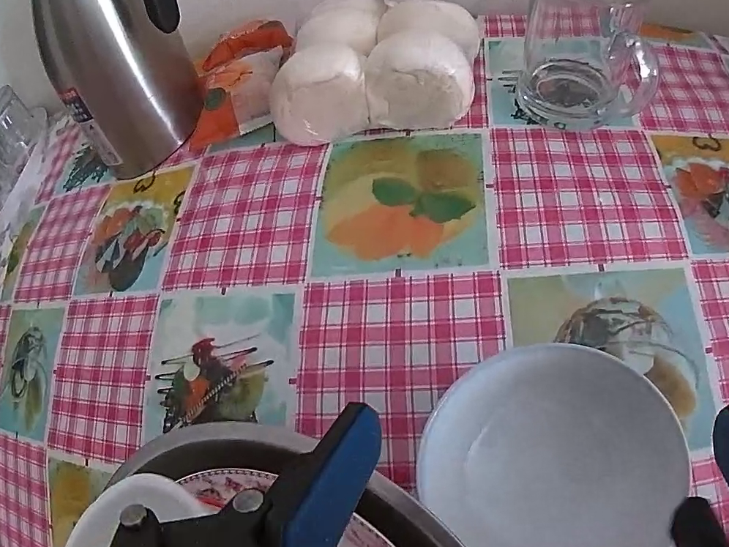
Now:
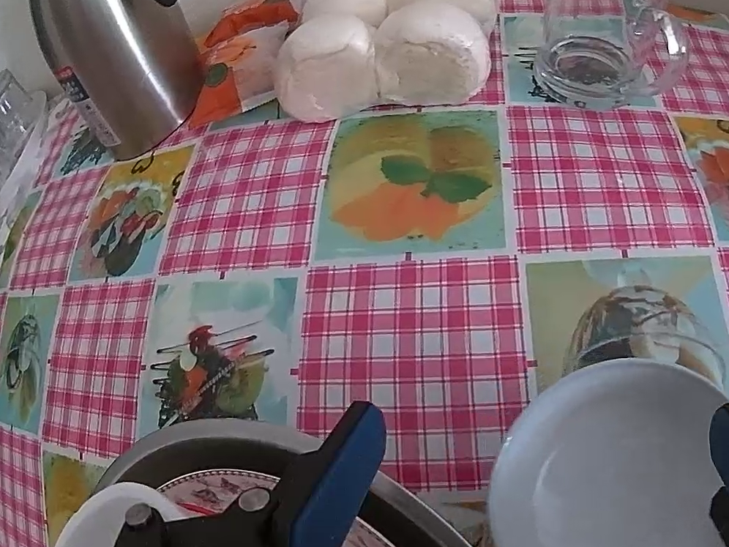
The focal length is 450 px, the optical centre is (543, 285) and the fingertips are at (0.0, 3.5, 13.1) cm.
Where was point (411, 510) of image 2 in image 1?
[403, 506]
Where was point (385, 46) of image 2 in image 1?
[374, 74]
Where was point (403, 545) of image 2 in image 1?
[394, 537]
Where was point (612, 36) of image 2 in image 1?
[591, 58]
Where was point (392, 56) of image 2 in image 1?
[381, 83]
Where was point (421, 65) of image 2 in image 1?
[408, 92]
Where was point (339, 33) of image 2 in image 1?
[331, 61]
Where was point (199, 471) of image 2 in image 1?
[203, 472]
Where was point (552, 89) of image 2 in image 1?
[533, 112]
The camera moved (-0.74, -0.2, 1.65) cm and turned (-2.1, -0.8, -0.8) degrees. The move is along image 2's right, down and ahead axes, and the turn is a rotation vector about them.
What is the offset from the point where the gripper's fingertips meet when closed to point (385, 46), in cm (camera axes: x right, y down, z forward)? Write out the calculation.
Same point in image 1: (374, 74)
Lens distortion: too large to triangulate
Estimated depth ~ 23.6 cm
Right of the camera ~ -9.7 cm
Down from the camera ~ -14.7 cm
Offset = (right, down, depth) - fingertips = (-9.7, -14.7, 23.6) - (0.0, 3.5, 13.1) = (-9.7, -18.2, 10.5) cm
Is that point where the fingertips would close? no
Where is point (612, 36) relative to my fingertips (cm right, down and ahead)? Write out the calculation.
Same point in image 1: (591, 58)
Lens distortion: too large to triangulate
Estimated depth ~ 25.5 cm
Right of the camera ~ 4.4 cm
Down from the camera ~ -15.9 cm
Offset = (right, down, depth) - fingertips = (4.4, -15.9, 25.5) - (0.0, 3.5, 13.1) = (4.4, -19.4, 12.4) cm
Is that point where the fingertips would close? no
